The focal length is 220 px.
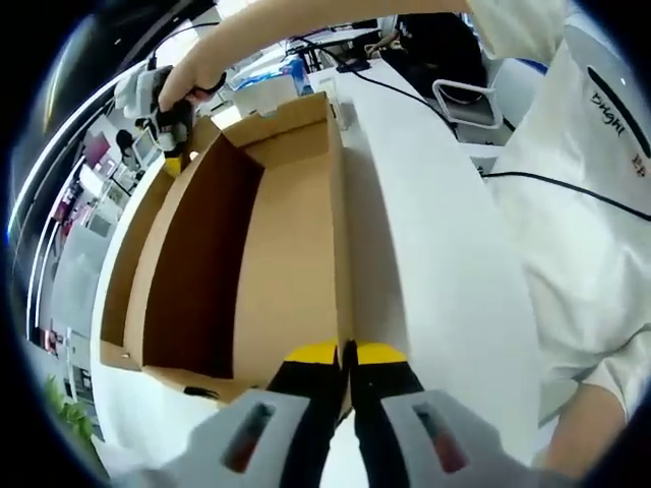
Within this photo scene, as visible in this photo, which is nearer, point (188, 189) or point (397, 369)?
point (397, 369)

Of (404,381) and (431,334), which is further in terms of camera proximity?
(431,334)

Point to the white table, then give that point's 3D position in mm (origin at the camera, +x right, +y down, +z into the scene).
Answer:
(437, 234), at (93, -12, 191)

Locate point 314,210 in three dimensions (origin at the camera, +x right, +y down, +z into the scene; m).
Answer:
(-0.027, -0.038, 0.223)

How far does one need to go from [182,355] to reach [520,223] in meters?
0.355

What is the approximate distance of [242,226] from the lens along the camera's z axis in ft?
0.795

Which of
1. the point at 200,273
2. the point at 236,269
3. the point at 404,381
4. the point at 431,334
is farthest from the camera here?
the point at 236,269

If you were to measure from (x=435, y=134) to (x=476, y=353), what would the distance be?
0.920 ft

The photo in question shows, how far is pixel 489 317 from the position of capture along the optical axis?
14.3 cm

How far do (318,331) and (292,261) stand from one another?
72mm

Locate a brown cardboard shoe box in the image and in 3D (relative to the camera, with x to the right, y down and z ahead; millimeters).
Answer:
(290, 254), at (-49, 8, 205)

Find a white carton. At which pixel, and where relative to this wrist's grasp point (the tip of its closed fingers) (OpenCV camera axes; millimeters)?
(267, 94), offset (-102, -268, 110)

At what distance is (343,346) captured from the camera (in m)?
0.099

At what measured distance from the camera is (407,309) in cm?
16.7

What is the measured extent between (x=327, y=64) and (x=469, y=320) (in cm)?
220.0

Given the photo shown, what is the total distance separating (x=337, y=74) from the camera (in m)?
0.482

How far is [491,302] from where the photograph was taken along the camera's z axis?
0.148 m

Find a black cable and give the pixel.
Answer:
(569, 186)

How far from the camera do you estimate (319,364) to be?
0.082 m

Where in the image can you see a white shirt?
(585, 214)

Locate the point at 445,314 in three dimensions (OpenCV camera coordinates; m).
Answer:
(0.086, 0.056, 0.156)

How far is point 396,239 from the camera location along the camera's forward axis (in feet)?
0.655
